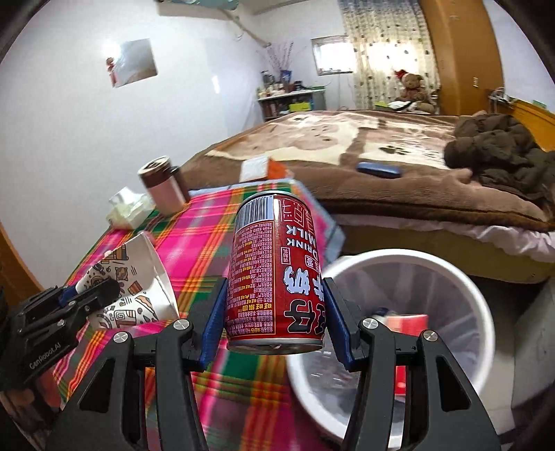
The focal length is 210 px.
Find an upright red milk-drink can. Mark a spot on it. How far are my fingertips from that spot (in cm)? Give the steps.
Where the fingertips would meet: at (273, 289), depth ≈ 12.9 cm
Upright red milk-drink can: at (278, 278), depth ≈ 9.0 cm
Ahead = object depth − fingertip depth = 9.0 − 12.9 = -3.9 cm
Right of the fingertips ≈ 0.1 cm
Down from the fingertips ≈ -1.6 cm
Straight-line distance = √(ahead² + right² + down²) = √((-3.9)² + 0.1² + (-1.6)²) = 4.2 cm
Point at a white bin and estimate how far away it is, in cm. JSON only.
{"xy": [399, 257], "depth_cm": 24.7}
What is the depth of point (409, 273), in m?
0.248
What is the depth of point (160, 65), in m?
1.137
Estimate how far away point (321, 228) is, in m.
0.484
